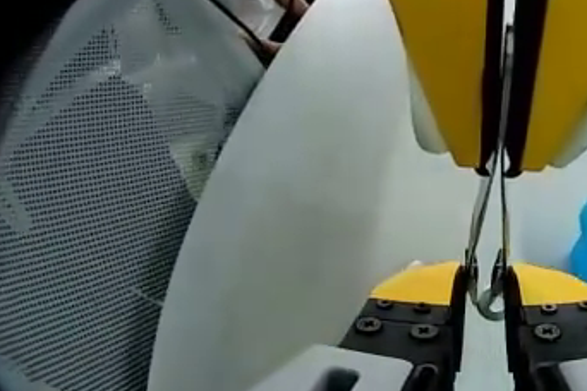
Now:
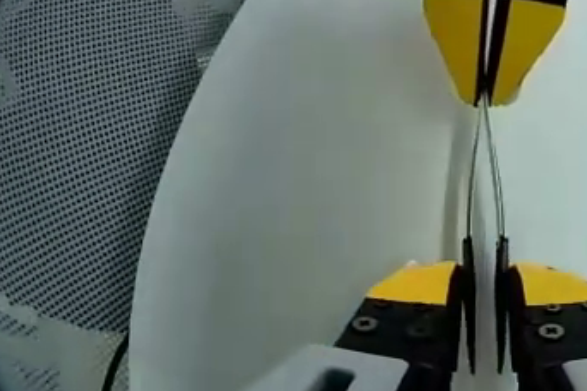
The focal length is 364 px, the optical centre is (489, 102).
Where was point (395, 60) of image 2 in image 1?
[348, 241]
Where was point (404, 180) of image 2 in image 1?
hidden
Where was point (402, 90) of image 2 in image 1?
[354, 270]
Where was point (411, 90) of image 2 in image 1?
[361, 271]
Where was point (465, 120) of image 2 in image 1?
hidden
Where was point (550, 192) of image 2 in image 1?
[471, 362]
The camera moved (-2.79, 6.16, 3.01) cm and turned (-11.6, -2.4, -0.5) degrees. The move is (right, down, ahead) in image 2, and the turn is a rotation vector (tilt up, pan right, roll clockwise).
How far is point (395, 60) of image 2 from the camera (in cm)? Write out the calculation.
Match in image 1: (348, 241)
Lens distortion: too large to triangulate
Estimated depth ≈ 17.6 cm
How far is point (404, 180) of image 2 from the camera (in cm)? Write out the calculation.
Match in image 1: hidden, so can't triangulate
Estimated depth ≈ 14.1 cm
